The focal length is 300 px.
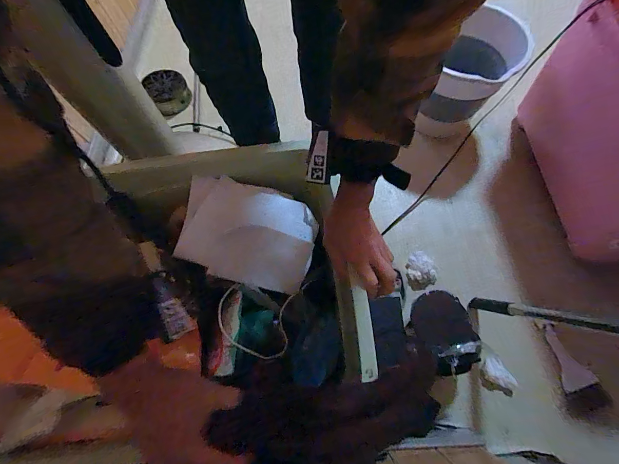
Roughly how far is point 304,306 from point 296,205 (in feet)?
0.61

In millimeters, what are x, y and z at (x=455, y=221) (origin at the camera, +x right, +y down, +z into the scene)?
(394, -28, 805)

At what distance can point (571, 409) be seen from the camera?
0.59 metres

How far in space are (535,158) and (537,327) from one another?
484 mm

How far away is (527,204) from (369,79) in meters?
0.85

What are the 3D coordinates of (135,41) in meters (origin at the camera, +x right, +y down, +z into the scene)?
(-0.663, -0.725, 1.138)

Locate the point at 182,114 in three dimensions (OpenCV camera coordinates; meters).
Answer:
(-0.419, -0.388, 0.988)

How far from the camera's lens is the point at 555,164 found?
798 mm

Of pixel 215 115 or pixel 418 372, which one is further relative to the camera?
pixel 215 115

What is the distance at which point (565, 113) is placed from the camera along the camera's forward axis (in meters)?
0.78

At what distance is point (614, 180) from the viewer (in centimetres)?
62.3

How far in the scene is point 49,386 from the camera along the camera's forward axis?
15.83 inches

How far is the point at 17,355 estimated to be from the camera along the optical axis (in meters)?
0.43

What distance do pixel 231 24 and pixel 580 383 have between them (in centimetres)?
92.6

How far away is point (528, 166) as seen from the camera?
0.88 m

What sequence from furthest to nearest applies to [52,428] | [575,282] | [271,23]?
[575,282], [271,23], [52,428]

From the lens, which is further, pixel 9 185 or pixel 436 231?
pixel 436 231

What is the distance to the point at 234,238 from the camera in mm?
496

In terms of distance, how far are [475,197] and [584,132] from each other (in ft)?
0.89

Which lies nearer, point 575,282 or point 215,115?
point 575,282

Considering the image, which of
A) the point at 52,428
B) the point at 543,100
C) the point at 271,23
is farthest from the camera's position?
the point at 543,100

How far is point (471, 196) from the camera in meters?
0.83

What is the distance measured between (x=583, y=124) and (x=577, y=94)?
3.66 inches
